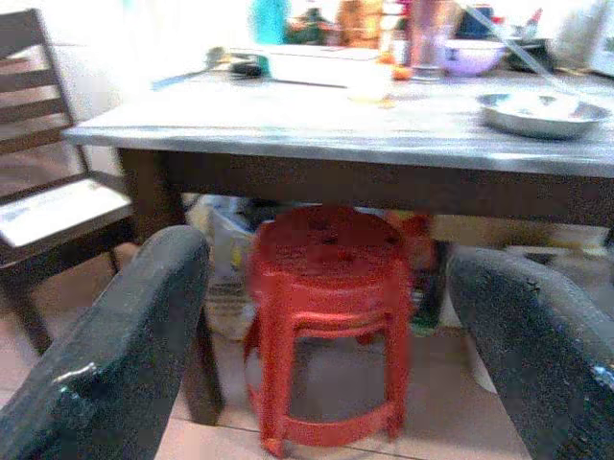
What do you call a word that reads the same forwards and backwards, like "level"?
It is called a palindrome.
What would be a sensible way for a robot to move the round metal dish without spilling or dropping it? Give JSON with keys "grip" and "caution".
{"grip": "pinch the rim firmly", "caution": "keep it level and lift slowly in case there is something in it"}
Estimate how far the red stool at (328, 288) lies from point (169, 57) in the physical scene. Tell me briefly.
Estimated: 804 mm.
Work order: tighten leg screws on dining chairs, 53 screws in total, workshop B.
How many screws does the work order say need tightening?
The work order lists 53 screws.
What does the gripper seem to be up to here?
Possibly approaching the seat under the table
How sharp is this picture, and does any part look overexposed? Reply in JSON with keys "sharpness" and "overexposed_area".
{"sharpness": "blurry", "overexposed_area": "the tabletop and background toward the top"}
